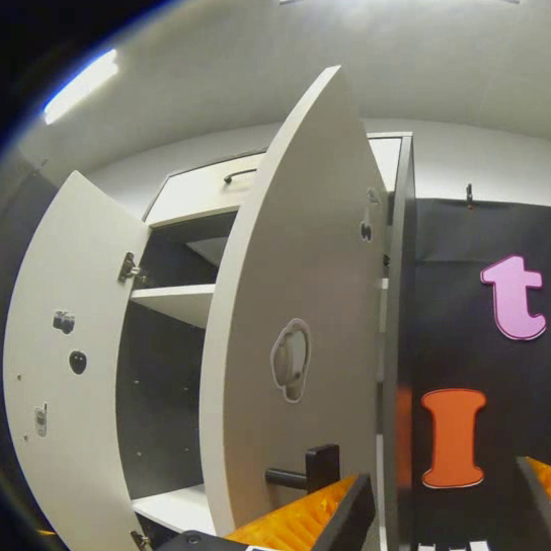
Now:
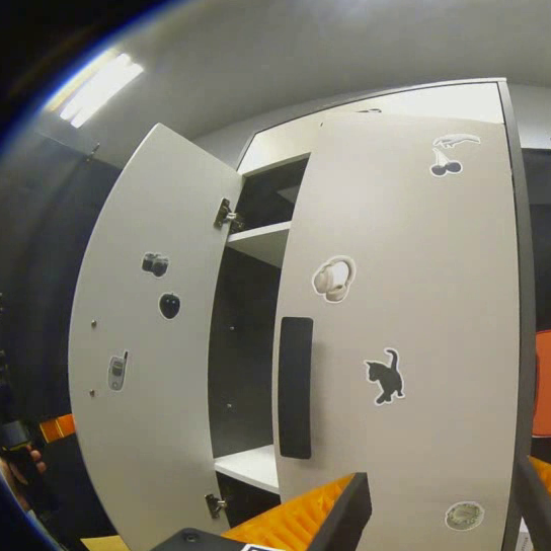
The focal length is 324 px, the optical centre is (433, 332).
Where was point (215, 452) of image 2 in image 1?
[131, 495]
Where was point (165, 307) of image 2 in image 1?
[74, 363]
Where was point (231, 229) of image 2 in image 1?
[135, 285]
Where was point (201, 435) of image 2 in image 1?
[117, 479]
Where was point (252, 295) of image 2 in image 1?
[154, 348]
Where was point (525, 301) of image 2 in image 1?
[385, 388]
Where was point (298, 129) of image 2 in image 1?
[205, 179]
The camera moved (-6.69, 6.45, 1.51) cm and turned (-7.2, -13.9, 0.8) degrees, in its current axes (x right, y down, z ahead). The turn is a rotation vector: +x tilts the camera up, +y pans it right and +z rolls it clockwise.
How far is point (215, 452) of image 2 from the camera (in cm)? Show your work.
Same point in image 1: (131, 495)
Lens distortion: too large to triangulate
Estimated depth ≈ 48.4 cm
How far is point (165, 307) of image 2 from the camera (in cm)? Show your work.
Same point in image 1: (74, 363)
Lens distortion: too large to triangulate
Estimated depth ≈ 38.4 cm
